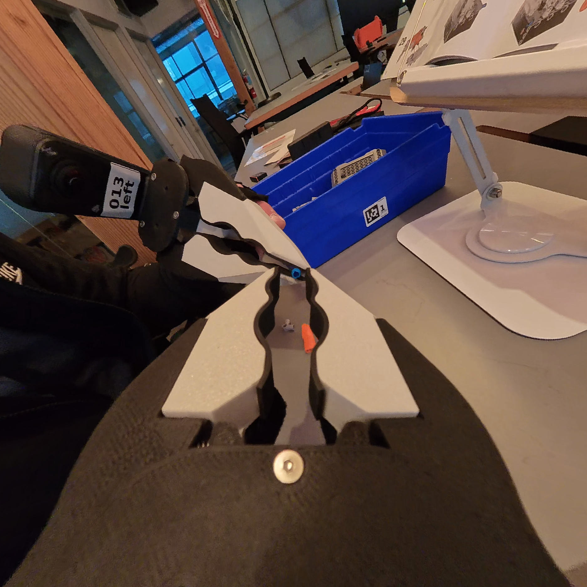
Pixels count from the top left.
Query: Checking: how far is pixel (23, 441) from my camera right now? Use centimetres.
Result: 21cm, roughly.
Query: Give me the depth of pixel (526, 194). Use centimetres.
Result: Depth: 31cm.
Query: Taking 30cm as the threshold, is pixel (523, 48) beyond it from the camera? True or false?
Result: False.
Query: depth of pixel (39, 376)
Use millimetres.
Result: Looks like 258mm.
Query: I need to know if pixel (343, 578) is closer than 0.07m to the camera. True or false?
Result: True.
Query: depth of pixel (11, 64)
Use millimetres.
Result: About 434mm.
